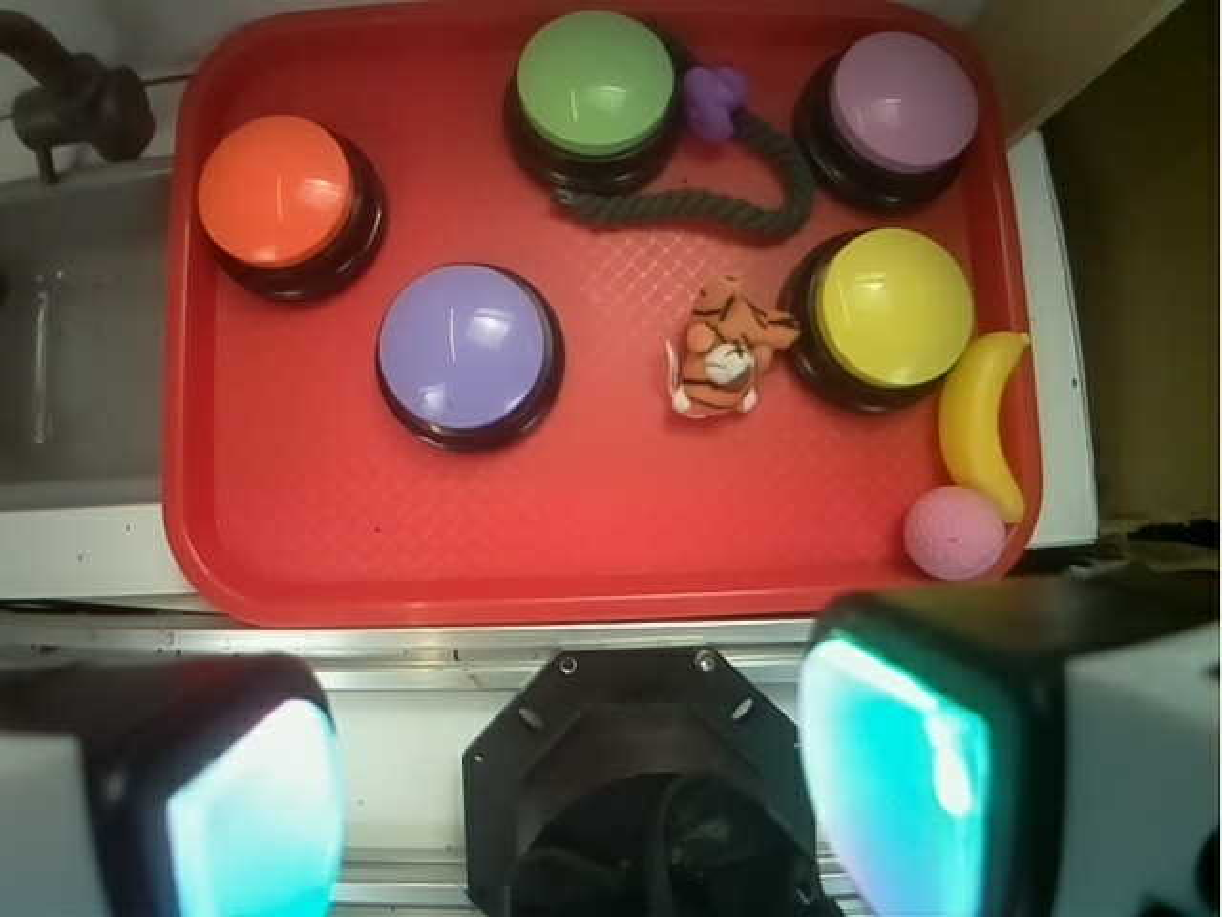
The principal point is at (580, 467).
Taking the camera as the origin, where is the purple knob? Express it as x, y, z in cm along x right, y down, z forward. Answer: [6.3, -17.0, 28.3]
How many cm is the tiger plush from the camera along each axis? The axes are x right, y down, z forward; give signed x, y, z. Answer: [6.0, -4.9, 26.2]
